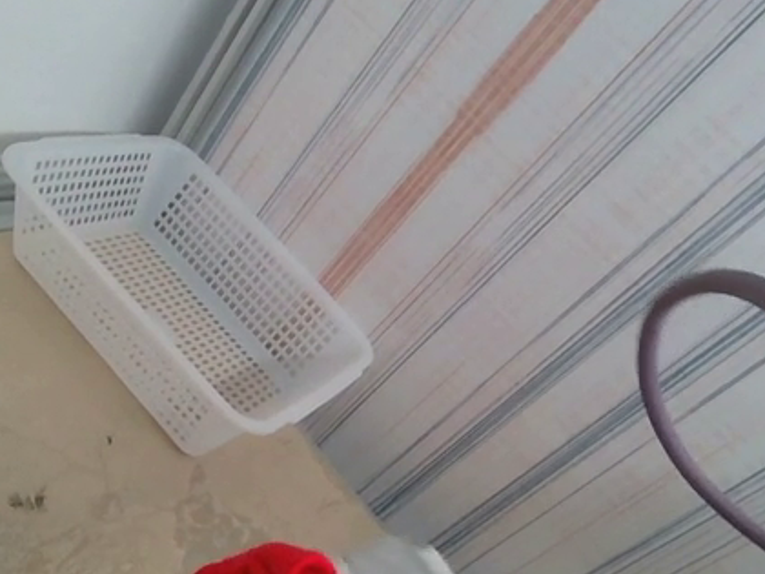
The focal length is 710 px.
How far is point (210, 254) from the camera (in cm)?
82.2
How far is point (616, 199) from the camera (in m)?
0.62
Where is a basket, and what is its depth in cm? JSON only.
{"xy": [183, 290], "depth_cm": 81.3}
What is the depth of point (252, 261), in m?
0.80
